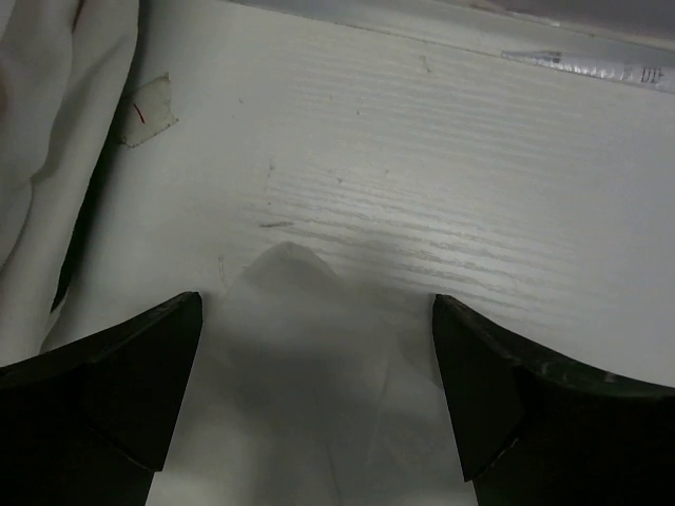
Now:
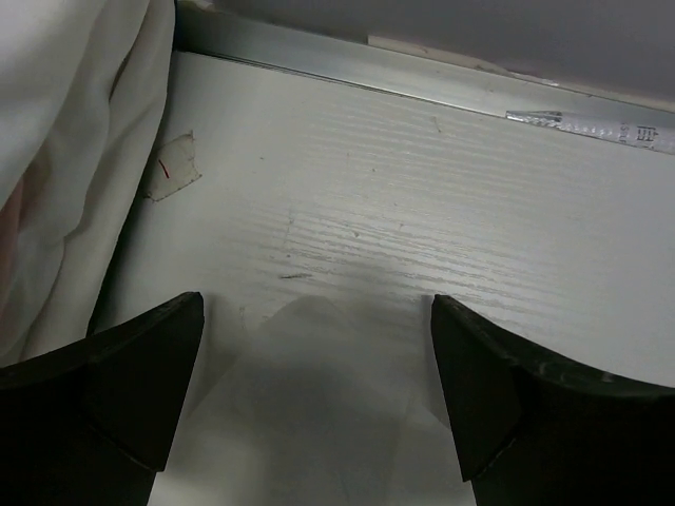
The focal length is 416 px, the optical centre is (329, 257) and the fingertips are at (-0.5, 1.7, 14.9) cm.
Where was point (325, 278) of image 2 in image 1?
[307, 226]
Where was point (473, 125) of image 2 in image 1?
[464, 65]
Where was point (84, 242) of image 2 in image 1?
[54, 186]
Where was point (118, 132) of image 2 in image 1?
[85, 68]
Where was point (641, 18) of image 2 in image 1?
out of view
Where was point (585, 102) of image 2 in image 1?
[588, 43]
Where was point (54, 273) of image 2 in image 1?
[20, 215]
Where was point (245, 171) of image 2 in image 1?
[223, 115]
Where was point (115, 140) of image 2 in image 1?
[82, 78]
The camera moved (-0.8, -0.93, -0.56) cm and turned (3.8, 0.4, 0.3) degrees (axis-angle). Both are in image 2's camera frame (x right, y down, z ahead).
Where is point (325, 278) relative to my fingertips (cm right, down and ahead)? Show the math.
Same point in image 1: (307, 226)
Lens distortion: small
Without the rotation = (307, 226) rotated by (-3.8, -0.4, -0.3) degrees = (304, 254)
Parallax in y = 254 − 278 = -24 px
Pixels from centre = 254 − 257 = -3 px
Depth = (focal length × move down − pixels from centre × move ahead) ÷ parallax = (416 × (-0.93) − (-3) × (-0.56)) ÷ (-24) = (-386.88 − 1.68) ÷ (-24) = -388.56 ÷ (-24) = 16.2 cm
Right of the camera = (x − centre x) × depth ÷ focal length = (325 − 329) × 16.2 ÷ 416 = -0.2 cm
Down from the camera = (y − centre y) × depth ÷ focal length = (278 − 257) × 16.2 ÷ 416 = 0.8 cm
Offset = (right, down, depth) − fingertips = (-0.2, 0.8, 16.2) − (-0.5, 1.7, 14.9) = (0.3, -0.9, 1.3) cm
If I closed now, would that point be between the fingertips? maybe
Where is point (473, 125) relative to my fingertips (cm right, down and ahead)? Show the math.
Same point in image 1: (464, 65)
Lens distortion: small
Without the rotation = (464, 65) rotated by (-3.8, -0.4, -0.3) degrees = (456, 97)
Parallax in y = 97 − 125 = -28 px
Pixels from centre = 97 − 257 = -160 px
Depth = (focal length × move down − pixels from centre × move ahead) ÷ parallax = (416 × (-0.93) − (-160) × (-0.56)) ÷ (-28) = (-386.88 − 89.6) ÷ (-28) = -476.48 ÷ (-28) = 17.0 cm
Right of the camera = (x − centre x) × depth ÷ focal length = (473 − 329) × 17.0 ÷ 416 = 5.9 cm
Down from the camera = (y − centre y) × depth ÷ focal length = (125 − 257) × 17.0 ÷ 416 = -5.4 cm
Offset = (right, down, depth) − fingertips = (5.9, -5.4, 17.0) − (-0.5, 1.7, 14.9) = (6.4, -7.1, 2.1) cm
If I closed now, would that point be between the fingertips? no
